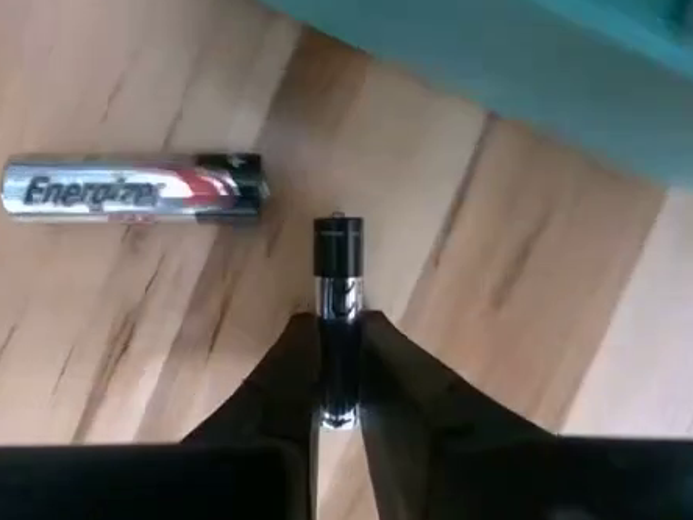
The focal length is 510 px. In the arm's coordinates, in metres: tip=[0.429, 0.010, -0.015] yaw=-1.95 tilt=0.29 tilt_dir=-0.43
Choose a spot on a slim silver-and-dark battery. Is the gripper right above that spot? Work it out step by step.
Slim silver-and-dark battery: pixel (337, 306)
Going straight down, the gripper lands at: (338, 340)
Error right in the picture ≈ -0.002 m
Error up in the picture ≈ 0.010 m
Picture right, in the arm's axes = (cos(yaw), sin(yaw)) = (cos(-1.95), sin(-1.95)) = (-0.370, -0.929)
Picture up, in the arm's axes = (-sin(yaw), cos(yaw)) = (0.929, -0.370)
Move = error right × picture right + error up × picture up = -0.002 × (-0.370, -0.929) + 0.010 × (0.929, -0.370) = (0.010, -0.002) m
New position = tip + move = (0.429, 0.010) + (0.010, -0.002) = (0.439, 0.008) m
Distance to move = √(0.010² + (-0.002)²) = 0.010 m
Lined up (within 0.02 m)? 0.010 < 0.02, so yes
